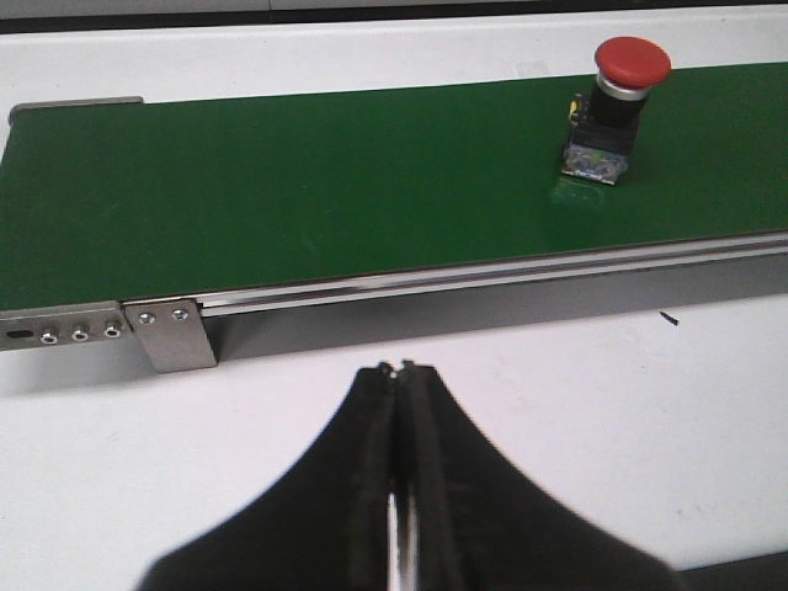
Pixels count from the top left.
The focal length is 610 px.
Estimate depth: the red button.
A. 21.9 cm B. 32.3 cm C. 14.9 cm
B
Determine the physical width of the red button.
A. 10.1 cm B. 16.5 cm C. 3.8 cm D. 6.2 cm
C
